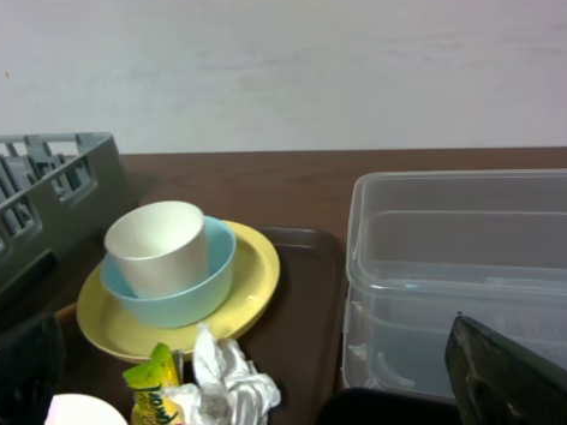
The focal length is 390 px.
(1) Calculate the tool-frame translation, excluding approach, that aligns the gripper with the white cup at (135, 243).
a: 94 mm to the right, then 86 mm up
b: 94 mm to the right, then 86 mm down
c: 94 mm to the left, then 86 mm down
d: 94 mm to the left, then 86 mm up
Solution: c
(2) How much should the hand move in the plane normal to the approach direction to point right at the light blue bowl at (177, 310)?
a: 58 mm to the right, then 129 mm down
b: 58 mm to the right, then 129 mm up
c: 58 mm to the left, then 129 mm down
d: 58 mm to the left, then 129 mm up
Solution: c
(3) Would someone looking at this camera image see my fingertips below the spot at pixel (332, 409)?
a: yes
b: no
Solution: b
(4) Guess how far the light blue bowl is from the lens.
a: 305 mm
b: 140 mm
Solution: a
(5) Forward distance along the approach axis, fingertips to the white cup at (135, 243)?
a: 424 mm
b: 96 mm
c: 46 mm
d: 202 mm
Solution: d
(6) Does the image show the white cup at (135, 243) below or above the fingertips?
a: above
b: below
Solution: a
